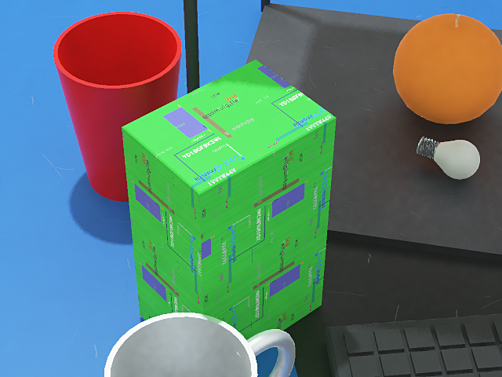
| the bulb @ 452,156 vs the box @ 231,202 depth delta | 0.193 m |
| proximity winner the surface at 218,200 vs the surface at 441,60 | the surface at 218,200 |
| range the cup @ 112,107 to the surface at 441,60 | 0.241 m |
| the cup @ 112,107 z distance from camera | 0.718 m |
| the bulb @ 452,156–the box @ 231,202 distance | 0.248 m |
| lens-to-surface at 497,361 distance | 0.668 m |
